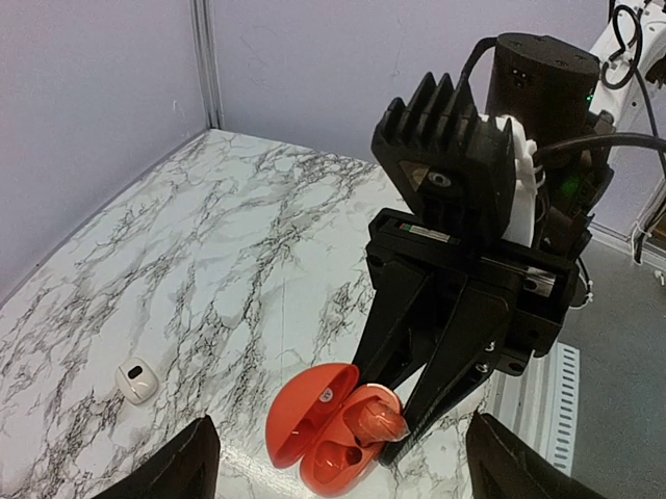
Q1. How far is point (463, 164) from where the picture was taken?
A1. Around 8.0 cm.

Q2. How far is point (83, 437) from where the picture was taken?
A2. Around 29.2 cm.

Q3. How far is point (281, 46) from where the picture was taken?
A3. Around 63.6 cm.

Q4. How far is point (224, 154) from where the picture was taken?
A4. Around 69.6 cm.

Q5. How far is point (446, 212) from where the picture was taken?
A5. Around 10.8 cm.

Q6. How far is point (106, 480) from where the picture was taken?
A6. Around 26.4 cm.

Q7. How far is point (515, 389) from where the picture was taken?
A7. Around 36.3 cm.

